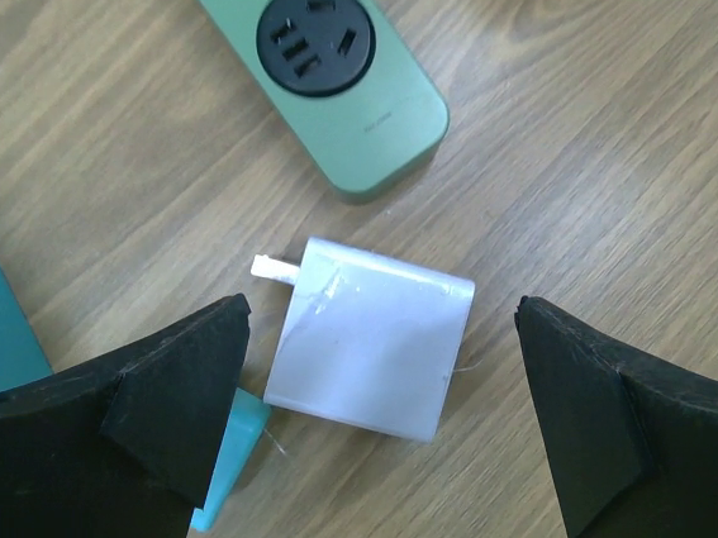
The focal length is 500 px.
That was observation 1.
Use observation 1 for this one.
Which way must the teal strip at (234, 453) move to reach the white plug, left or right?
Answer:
right
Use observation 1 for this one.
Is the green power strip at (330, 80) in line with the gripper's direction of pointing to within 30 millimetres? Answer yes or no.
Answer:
no
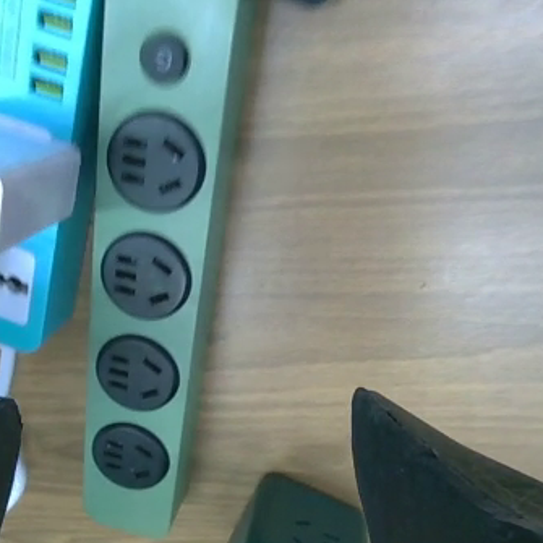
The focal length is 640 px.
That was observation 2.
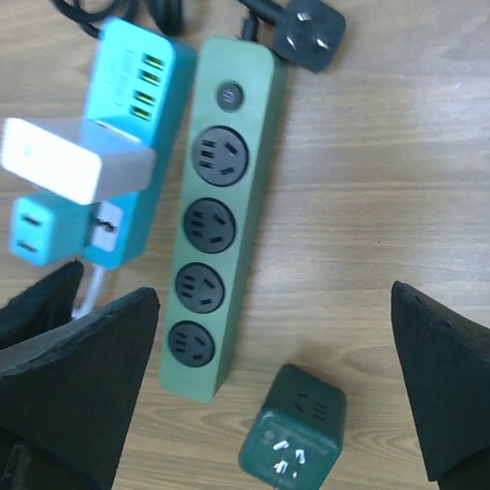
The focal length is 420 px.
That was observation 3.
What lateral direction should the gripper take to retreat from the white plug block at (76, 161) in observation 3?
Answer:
right
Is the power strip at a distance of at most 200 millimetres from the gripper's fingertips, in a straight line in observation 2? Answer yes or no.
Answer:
yes
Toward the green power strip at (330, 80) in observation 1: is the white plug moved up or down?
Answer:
up
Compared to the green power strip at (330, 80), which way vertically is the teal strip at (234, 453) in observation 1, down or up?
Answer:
down
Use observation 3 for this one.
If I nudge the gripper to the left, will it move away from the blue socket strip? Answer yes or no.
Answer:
no
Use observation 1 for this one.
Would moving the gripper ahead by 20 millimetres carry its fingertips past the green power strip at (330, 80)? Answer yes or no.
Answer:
no
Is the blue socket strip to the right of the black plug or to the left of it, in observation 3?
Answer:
left
